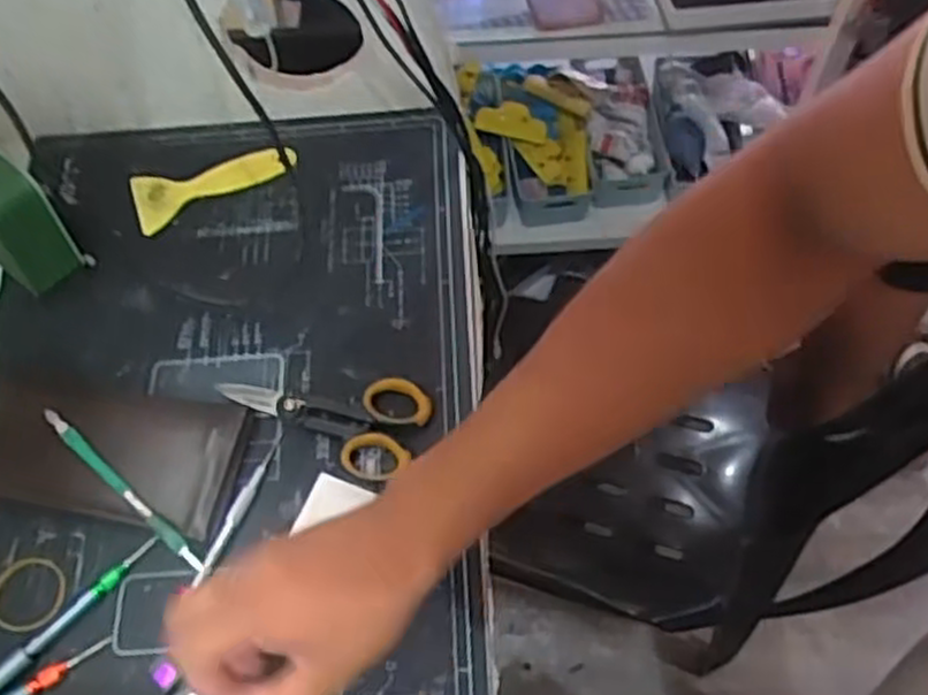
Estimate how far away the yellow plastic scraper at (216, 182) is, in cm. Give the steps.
Edges: (133, 205), (285, 171)
Physical span across the line of sight ≈ 11.7 cm
Span in pixels = √((285 - 133)² + (205 - 171)²) = 156 px
Focal length ≈ 880 px
Depth = focal length · physical span / span in pixels = 880 · 11.7 / 156 = 66.0 cm
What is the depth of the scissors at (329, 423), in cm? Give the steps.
Edges: (219, 383), (382, 482)
Physical span across the line of sight ≈ 12.2 cm
Span in pixels = √((382 - 219)² + (482 - 383)²) = 191 px
Depth = focal length · physical span / span in pixels = 880 · 12.2 / 191 = 56.2 cm
